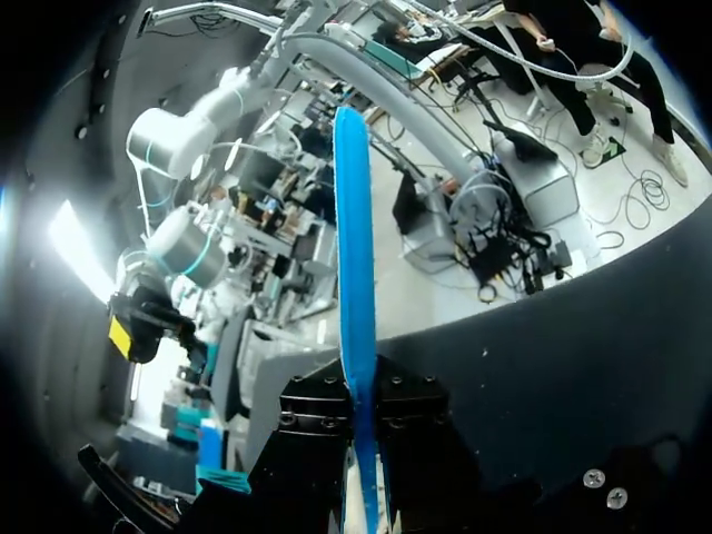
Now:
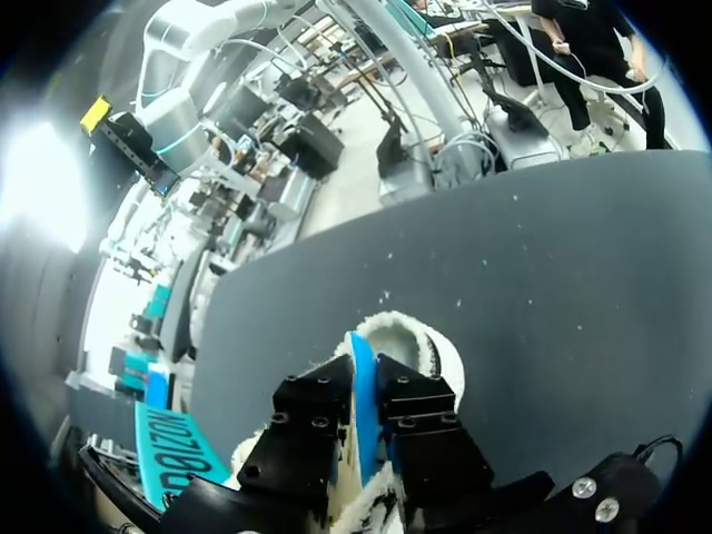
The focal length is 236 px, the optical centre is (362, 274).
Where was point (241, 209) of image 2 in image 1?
[278, 267]
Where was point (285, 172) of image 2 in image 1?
[313, 229]
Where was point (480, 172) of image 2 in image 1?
[497, 210]
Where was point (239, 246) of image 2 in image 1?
[281, 300]
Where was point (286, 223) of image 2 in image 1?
[323, 278]
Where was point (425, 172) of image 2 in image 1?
[444, 224]
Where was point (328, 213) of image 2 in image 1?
hidden
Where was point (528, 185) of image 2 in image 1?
[501, 334]
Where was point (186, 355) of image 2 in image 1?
[238, 414]
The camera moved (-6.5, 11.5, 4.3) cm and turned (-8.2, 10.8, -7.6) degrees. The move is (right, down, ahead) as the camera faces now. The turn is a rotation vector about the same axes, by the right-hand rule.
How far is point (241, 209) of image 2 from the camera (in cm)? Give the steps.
In image 1: (278, 267)
Lens distortion: too large to triangulate
Estimated depth ≈ 209.6 cm
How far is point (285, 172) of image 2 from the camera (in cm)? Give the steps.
In image 1: (313, 229)
Lens distortion: too large to triangulate
Estimated depth ≈ 190.8 cm
